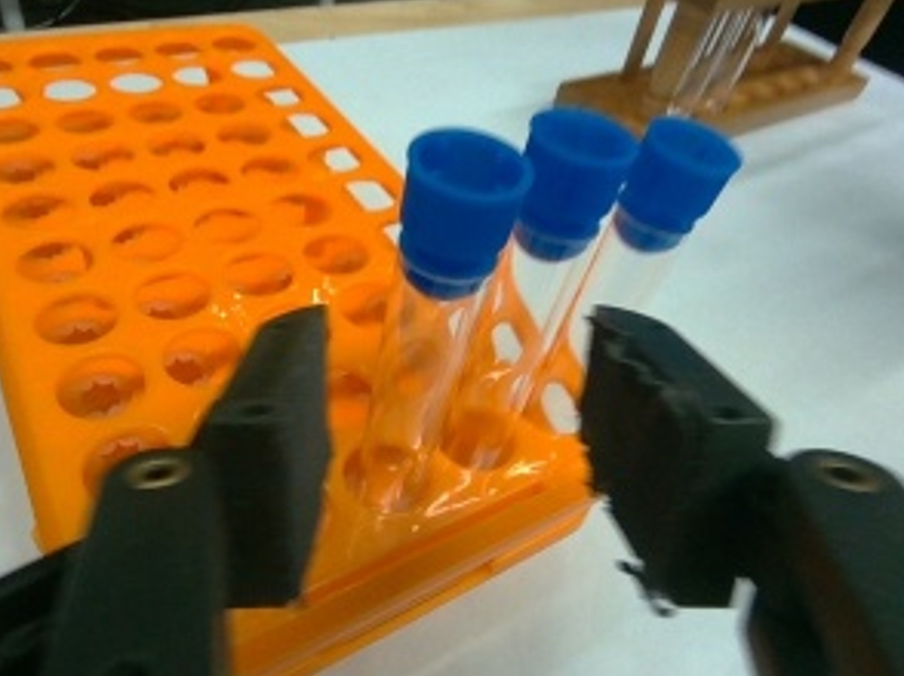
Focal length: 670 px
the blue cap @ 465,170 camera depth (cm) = 8.8
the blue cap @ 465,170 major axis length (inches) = 0.9
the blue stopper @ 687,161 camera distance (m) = 0.107
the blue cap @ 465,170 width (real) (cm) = 1.4
